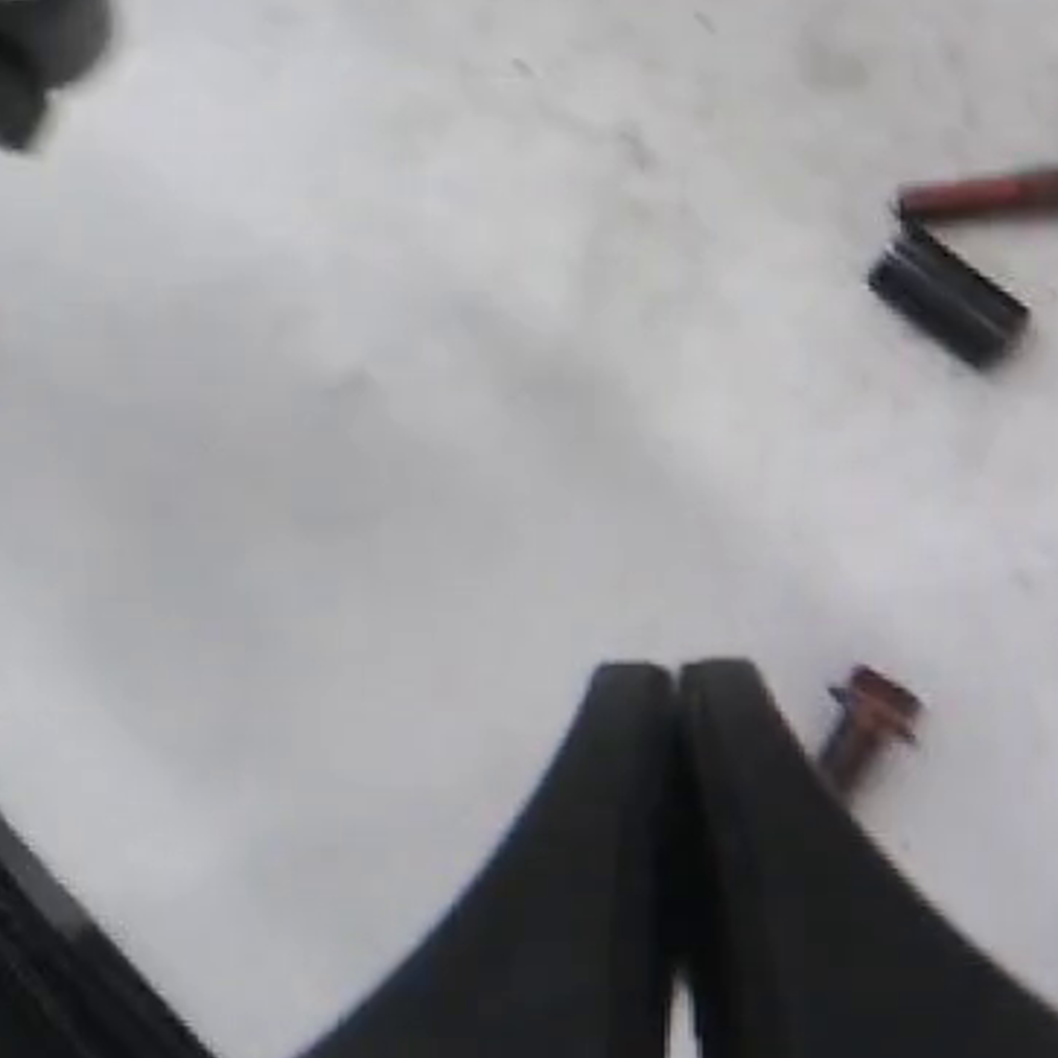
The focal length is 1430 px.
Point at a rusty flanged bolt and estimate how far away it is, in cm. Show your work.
Position in the image: (881, 709)
Endpoints: (831, 693), (883, 753)
Apparent size = √((883 - 831)² + (753 - 693)²) = 79 px
True size ≈ 1.6 cm
Distance = focal length × true size / apparent size = 1430 × 1.6 / 79 = 29.0 cm
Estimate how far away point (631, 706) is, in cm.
10.5
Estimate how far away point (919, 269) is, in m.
0.318
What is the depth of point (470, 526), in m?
0.324
